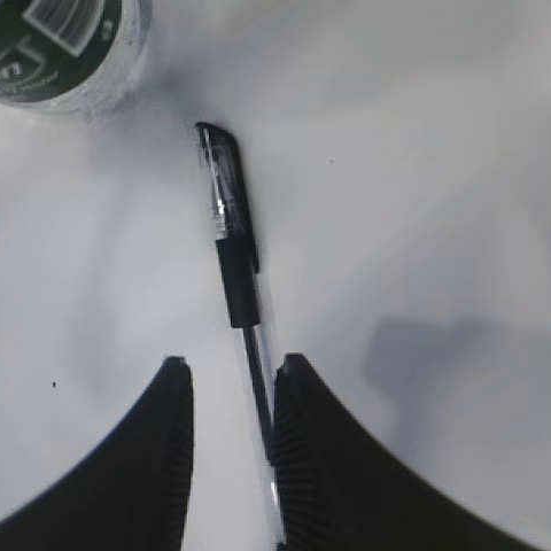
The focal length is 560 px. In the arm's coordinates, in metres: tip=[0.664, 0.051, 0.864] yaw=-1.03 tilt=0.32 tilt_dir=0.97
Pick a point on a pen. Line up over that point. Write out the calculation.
Pen: at (232, 247)
Where the gripper would land: (254, 305)
Offset right in the picture ≈ -0.008 m
Offset up in the picture ≈ 0.019 m
Picture right, in the arm's axes = (cos(yaw), sin(yaw)) = (cos(-1.03), sin(-1.03)) = (0.515, -0.857)
Picture up, in the arm's axes = (-sin(yaw), cos(yaw)) = (0.857, 0.515)
Move = offset right · picture right + offset up · picture up = -0.008 · (0.515, -0.857) + 0.019 · (0.857, 0.515) = (0.012, 0.017) m
New position = tip + move = (0.664, 0.051) + (0.012, 0.017) = (0.676, 0.068) m
Distance to move = √(0.012² + 0.017²) = 0.021 m
Lined up already (within 0.02 m)? 0.021 ≥ 0.02, so no
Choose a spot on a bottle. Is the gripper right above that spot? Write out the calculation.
Bottle: at (16, 46)
Where the gripper would land: (254, 305)
Offset right in the picture ≈ -0.051 m
Offset up in the picture ≈ 0.072 m
Picture right, in the arm's axes = (cos(yaw), sin(yaw)) = (cos(-1.03), sin(-1.03)) = (0.515, -0.857)
Picture up, in the arm's axes = (-sin(yaw), cos(yaw)) = (0.857, 0.515)
Move = offset right · picture right + offset up · picture up = -0.051 · (0.515, -0.857) + 0.072 · (0.857, 0.515) = (0.035, 0.081) m
New position = tip + move = (0.664, 0.051) + (0.035, 0.081) = (0.699, 0.132) m
Distance to move = √(0.035² + 0.081²) = 0.088 m
Lined up (within 0.02 m)? 0.088 ≥ 0.02, so no
